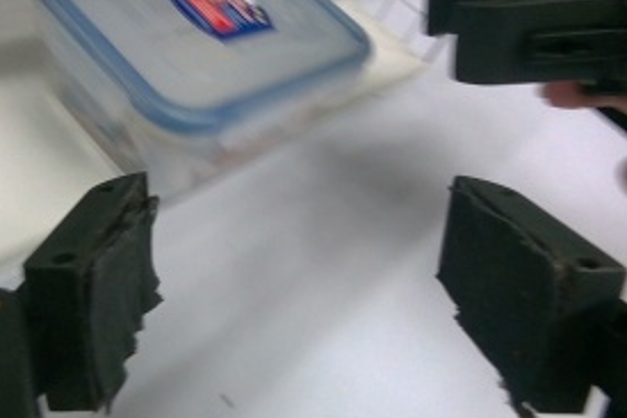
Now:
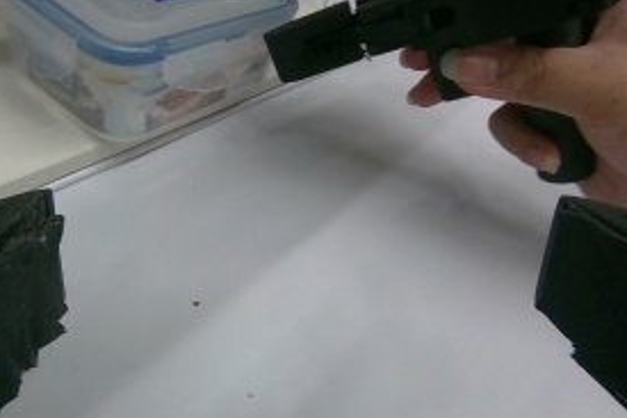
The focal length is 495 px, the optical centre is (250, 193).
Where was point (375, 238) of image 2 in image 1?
[413, 322]
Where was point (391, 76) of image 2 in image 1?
[440, 109]
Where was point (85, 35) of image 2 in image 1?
[141, 93]
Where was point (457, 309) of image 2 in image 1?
[490, 416]
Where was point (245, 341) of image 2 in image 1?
out of view
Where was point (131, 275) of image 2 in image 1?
[158, 359]
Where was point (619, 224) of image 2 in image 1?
on the gripper
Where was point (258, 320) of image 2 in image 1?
out of view
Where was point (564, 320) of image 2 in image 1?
on the gripper
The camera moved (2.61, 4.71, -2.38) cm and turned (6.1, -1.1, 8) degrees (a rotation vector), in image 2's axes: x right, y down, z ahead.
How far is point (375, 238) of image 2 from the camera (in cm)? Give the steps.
In image 1: (413, 322)
Lens distortion: small
Corrected for the turn = (413, 322) rotated by (-6.1, 1.1, -8) degrees = (450, 355)
Shift in y = 355 − 238 = 117 px
Pixels from centre = 355 − 193 = 162 px
Depth = (focal length × move down − pixels from centre × move ahead) / shift = (495 × 4.71 − 162 × (-2.38)) / 117 = (2331.45 − (-385.56)) / 117 = 2717.01 / 117 = 23.2 cm
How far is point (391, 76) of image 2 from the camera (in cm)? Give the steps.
In image 1: (440, 109)
Lens distortion: small
Corrected for the turn = (440, 109) rotated by (-6.1, 1.1, -8) degrees = (438, 136)
Shift in y = 136 − 76 = 60 px
Pixels from centre = 136 − 193 = -57 px
Depth = (focal length × move down − pixels from centre × move ahead) / shift = (495 × 4.71 − (-57) × (-2.38)) / 60 = (2331.45 − 135.66) / 60 = 2195.79 / 60 = 36.6 cm
